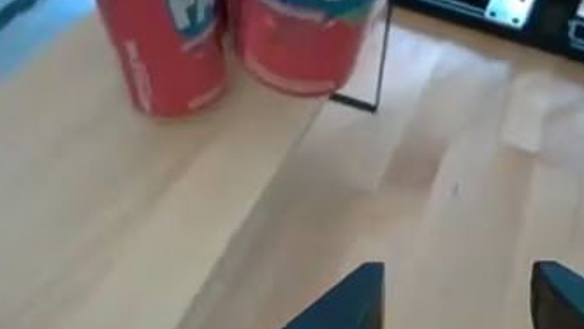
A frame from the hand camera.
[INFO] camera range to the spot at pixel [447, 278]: 473 millimeters
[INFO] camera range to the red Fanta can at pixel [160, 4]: 331 millimeters
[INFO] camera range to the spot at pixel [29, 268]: 320 millimeters
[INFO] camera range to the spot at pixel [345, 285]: 90 millimeters
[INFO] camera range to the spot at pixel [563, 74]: 657 millimeters
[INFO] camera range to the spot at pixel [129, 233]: 334 millimeters
